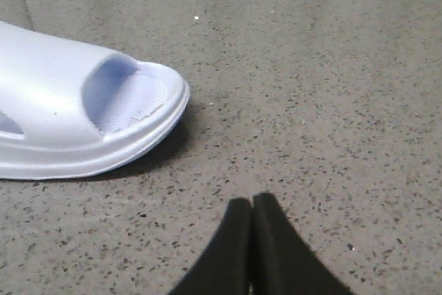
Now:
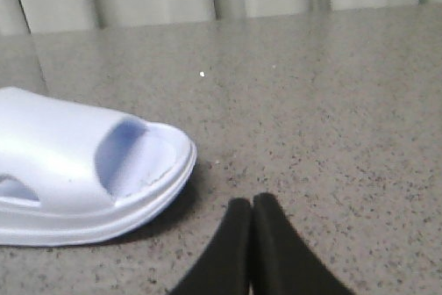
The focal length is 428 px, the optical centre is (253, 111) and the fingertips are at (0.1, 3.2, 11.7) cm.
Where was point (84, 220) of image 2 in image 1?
[71, 155]
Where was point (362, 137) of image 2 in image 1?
[362, 82]
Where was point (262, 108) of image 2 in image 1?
[259, 52]
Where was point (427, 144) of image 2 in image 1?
[428, 90]
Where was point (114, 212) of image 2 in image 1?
[102, 148]
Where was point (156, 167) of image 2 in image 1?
[147, 104]
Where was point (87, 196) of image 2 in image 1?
[73, 130]
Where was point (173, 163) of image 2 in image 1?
[165, 100]
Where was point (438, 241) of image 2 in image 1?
[437, 182]
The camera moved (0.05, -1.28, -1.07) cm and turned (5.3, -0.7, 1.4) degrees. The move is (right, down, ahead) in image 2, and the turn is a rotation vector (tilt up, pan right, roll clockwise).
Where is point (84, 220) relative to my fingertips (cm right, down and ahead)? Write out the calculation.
Same point in image 1: (71, 155)
Lens distortion: small
Without the rotation = (71, 155) rotated by (-5.3, 0.7, -1.4) degrees = (76, 200)
Disparity in y = 200 - 220 = -20 px
Pixels from centre = 200 - 111 = 89 px
Depth = (focal length * move down - pixels from centre * move ahead) / disparity = (428 * (-1.28) - 89 * (-1.07)) / (-20) = (-547.84 - (-95.23)) / (-20) = -452.61 / (-20) = 22.6 cm
Right of the camera = (x - centre x) * depth / focal length = (84 - 253) * 22.6 / 428 = -8.9 cm
Down from the camera = (y - centre y) * depth / focal length = (220 - 111) * 22.6 / 428 = 5.8 cm
Offset = (right, down, depth) - fingertips = (-8.9, 5.8, 22.6) - (0.1, 3.2, 11.7) = (-9.0, 2.6, 10.9) cm
Between the fingers? no
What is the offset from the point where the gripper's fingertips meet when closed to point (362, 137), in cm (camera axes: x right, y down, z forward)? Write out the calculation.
Same point in image 1: (362, 82)
Lens distortion: small
Without the rotation = (362, 82) rotated by (-5.3, 0.7, -1.4) degrees = (367, 119)
Disparity in y = 119 - 137 = -18 px
Pixels from centre = 119 - 111 = 8 px
Depth = (focal length * move down - pixels from centre * move ahead) / disparity = (428 * (-1.28) - 8 * (-1.07)) / (-18) = (-547.84 - (-8.56)) / (-18) = -539.28 / (-18) = 30.0 cm
Right of the camera = (x - centre x) * depth / focal length = (362 - 253) * 30.0 / 428 = 7.6 cm
Down from the camera = (y - centre y) * depth / focal length = (137 - 111) * 30.0 / 428 = 1.8 cm
Offset = (right, down, depth) - fingertips = (7.6, 1.8, 30.0) - (0.1, 3.2, 11.7) = (7.5, -1.4, 18.3) cm
Between the fingers? no
